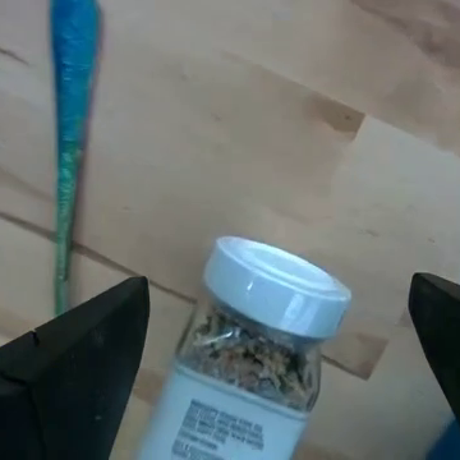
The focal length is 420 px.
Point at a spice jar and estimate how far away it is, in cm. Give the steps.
Position in the image: (242, 387)
Opposite edges: (178, 342), (318, 393)
Apparent size = √((318 − 178)² + (393 − 342)²) = 149 px
Physical size ≈ 4.2 cm
Depth = focal length × physical size ÷ apparent size = 420 × 4.2 ÷ 149 = 11.8 cm
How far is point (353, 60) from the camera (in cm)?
14.2
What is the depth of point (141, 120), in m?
0.148
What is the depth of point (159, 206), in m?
0.152
